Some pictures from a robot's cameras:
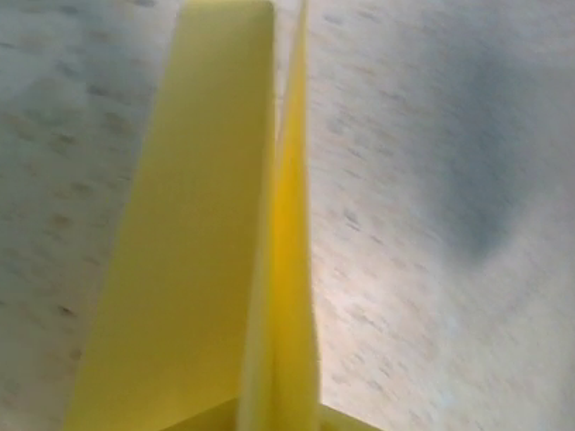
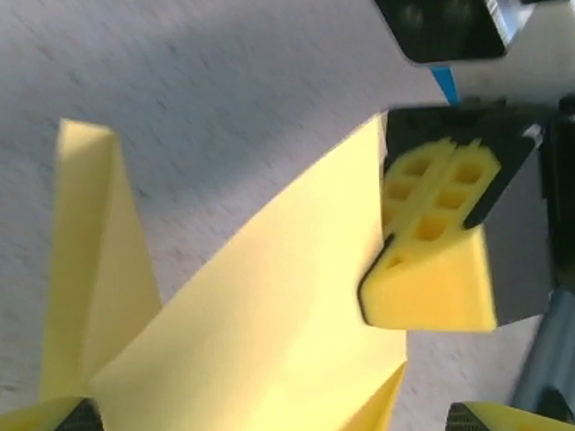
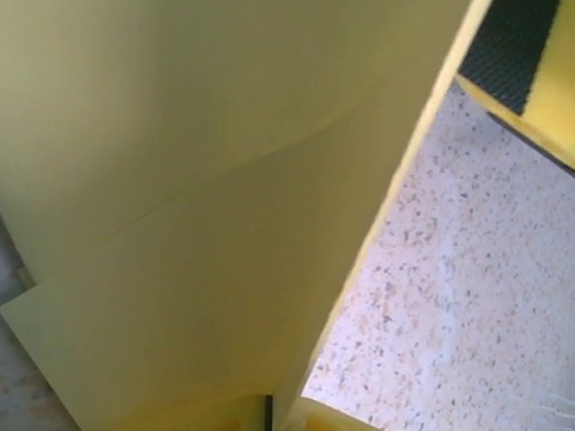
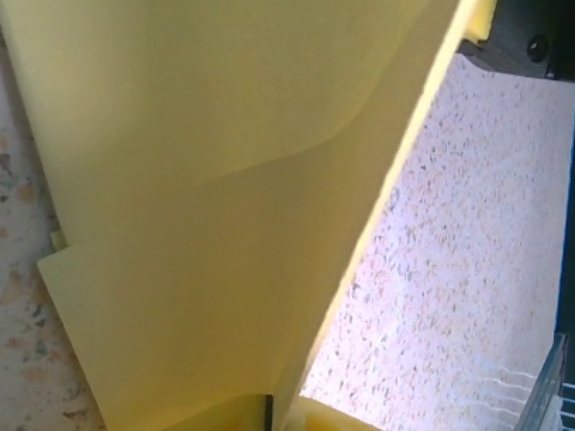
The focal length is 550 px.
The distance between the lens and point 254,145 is 8.4 centimeters.
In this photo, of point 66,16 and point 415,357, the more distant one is point 415,357.
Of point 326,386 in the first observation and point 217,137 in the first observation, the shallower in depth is point 217,137 in the first observation.
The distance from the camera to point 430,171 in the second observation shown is 18.0 centimeters.
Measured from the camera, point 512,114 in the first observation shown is 32.5 centimeters away.
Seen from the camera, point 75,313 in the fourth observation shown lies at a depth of 7.9 centimeters.
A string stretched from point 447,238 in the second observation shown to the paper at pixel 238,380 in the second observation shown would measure 7.2 centimeters.
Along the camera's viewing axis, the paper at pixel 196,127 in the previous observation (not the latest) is 8.3 centimeters out.
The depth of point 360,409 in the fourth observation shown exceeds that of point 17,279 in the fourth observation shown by 9.9 centimeters.
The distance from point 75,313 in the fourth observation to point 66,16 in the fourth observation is 4.1 centimeters.
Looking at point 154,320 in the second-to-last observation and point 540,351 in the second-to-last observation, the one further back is point 540,351 in the second-to-last observation.
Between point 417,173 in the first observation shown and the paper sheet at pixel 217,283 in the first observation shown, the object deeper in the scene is point 417,173 in the first observation shown.
